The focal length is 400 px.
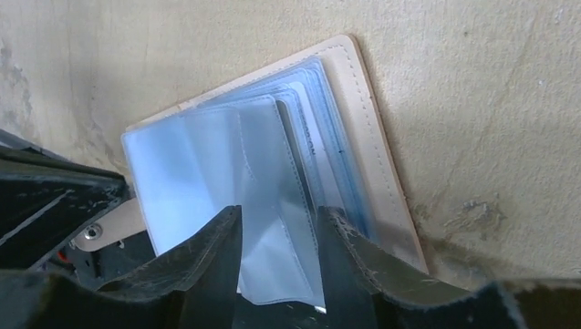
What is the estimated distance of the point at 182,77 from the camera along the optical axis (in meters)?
0.194

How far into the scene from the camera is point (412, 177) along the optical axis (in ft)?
0.459

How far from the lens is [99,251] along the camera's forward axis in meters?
0.312

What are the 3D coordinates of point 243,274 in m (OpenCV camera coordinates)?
(-0.024, 0.055, 0.199)

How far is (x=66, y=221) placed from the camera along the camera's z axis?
0.204 metres

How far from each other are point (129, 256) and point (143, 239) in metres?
0.031

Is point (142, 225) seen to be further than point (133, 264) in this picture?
No

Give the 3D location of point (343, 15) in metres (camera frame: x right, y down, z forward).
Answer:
(0.018, -0.051, 0.134)

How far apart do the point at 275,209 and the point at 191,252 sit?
3.19 inches

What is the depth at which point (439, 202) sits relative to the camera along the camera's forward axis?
13.7 cm

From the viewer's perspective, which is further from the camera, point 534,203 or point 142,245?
point 142,245

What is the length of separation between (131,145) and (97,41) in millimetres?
70

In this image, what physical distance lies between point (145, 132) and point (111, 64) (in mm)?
53

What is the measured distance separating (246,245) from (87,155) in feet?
0.542

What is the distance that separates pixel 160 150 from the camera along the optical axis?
205mm

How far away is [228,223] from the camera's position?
0.384ft

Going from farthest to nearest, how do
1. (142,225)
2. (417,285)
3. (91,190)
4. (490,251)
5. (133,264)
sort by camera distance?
1. (133,264)
2. (142,225)
3. (91,190)
4. (490,251)
5. (417,285)

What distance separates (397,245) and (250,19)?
4.14 inches

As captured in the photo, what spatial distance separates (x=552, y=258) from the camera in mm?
122

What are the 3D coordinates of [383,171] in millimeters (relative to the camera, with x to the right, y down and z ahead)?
(33, 3, 143)

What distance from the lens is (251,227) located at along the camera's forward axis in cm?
18.6

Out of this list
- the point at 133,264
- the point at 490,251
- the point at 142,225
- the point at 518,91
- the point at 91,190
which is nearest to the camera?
the point at 518,91
